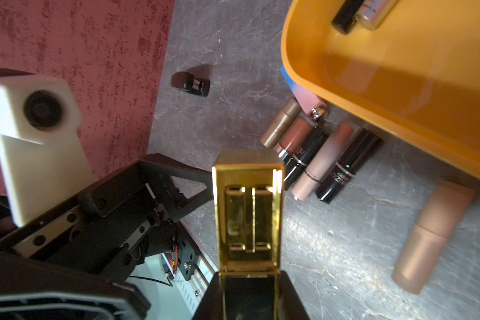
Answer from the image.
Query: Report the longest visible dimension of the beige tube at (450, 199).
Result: It's about 3.3 inches long.
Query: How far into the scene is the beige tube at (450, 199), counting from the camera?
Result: 5.5 inches or so.
